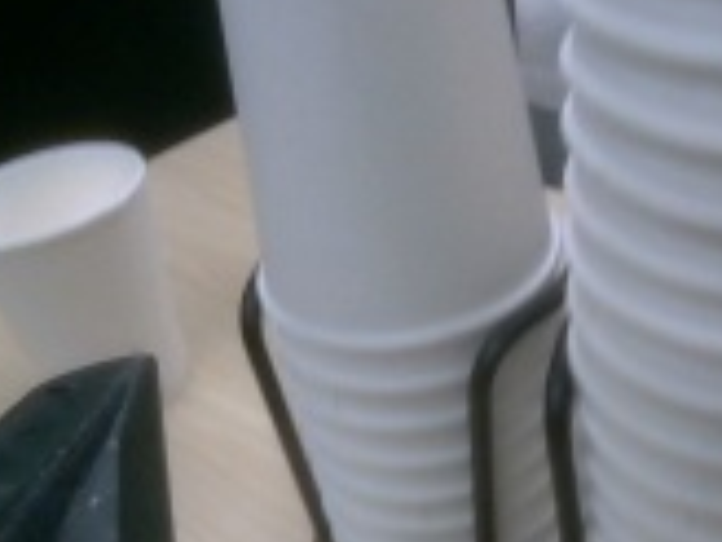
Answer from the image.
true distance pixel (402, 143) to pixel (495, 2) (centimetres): 4.1
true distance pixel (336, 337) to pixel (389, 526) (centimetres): 7.0
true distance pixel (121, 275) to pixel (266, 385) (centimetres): 14.2
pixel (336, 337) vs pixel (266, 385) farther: pixel (266, 385)
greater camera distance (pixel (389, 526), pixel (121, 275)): pixel (121, 275)
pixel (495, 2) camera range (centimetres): 22.9
